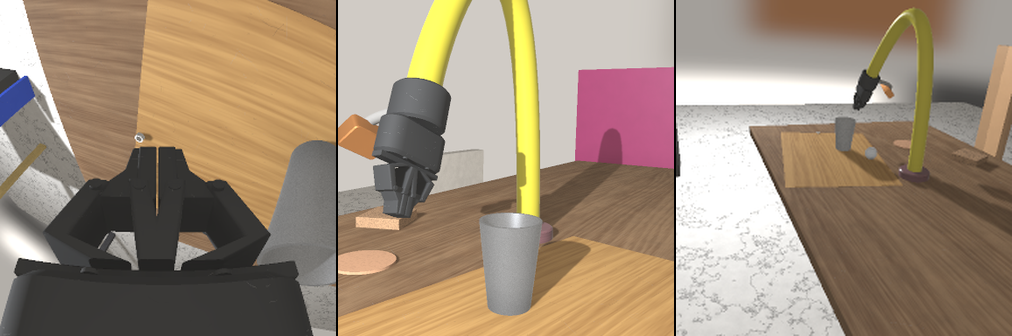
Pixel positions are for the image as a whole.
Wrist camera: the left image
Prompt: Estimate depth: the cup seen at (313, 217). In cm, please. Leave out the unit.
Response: 14.6

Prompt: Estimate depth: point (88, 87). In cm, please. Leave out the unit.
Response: 26.8

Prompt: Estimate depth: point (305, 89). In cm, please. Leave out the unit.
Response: 17.3

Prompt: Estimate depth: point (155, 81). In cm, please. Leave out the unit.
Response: 22.7

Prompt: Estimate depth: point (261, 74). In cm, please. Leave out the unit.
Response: 18.0

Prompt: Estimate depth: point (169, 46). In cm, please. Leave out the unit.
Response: 19.5

